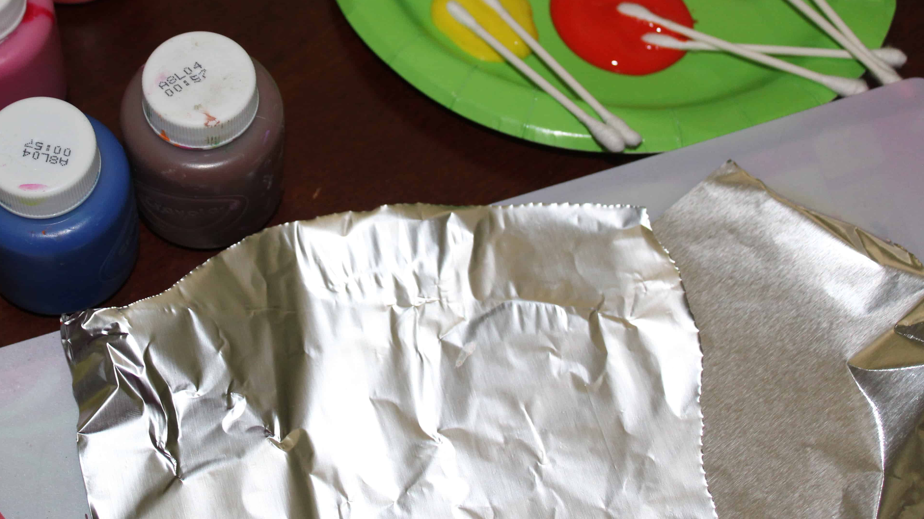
Question: Depth of the cotton swab at (777,49) from the viewer?
[a] 34 cm
[b] 51 cm
Answer: b

Question: Find the distance between the cotton swab at (777,49) and the blue paint bottle at (52,207).
[a] 22 cm
[b] 12 cm
Answer: a

Question: Need depth of the brown paint bottle at (204,141) from the camera.
[a] 46 cm
[b] 77 cm
Answer: a

Question: Where along the depth axis is the point at (654,266), counting from the camera?
[a] 46 cm
[b] 132 cm
[c] 78 cm
[d] 27 cm
Answer: a

Question: Camera distance of the blue paint bottle at (52,207)?
[a] 30 cm
[b] 20 cm
[c] 45 cm
Answer: c

